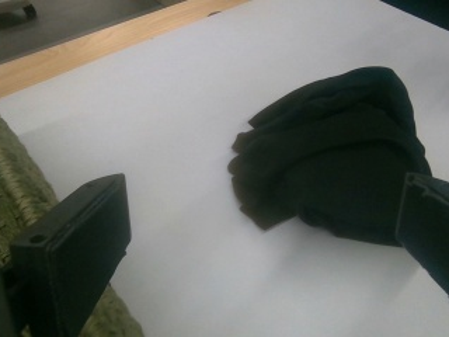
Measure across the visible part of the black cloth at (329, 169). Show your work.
Physical size ≈ 14.0 cm
Opposite edges: (305, 86), (349, 238)
Size in the image = √((349 - 305)² + (238 - 86)²) = 158 px
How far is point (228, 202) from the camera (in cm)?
27.5
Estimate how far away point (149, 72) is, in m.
0.38
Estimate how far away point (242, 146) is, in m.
0.31
